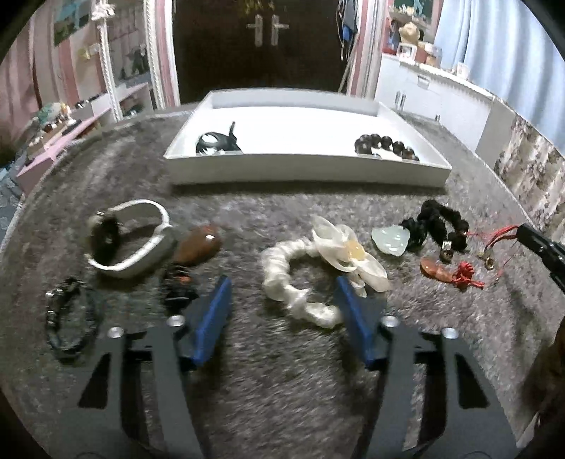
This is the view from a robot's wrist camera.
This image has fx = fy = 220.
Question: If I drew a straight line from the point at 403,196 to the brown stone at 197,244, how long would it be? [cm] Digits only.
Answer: 20.9

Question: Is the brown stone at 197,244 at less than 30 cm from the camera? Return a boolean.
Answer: true

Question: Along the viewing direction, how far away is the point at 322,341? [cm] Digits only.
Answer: 11.4

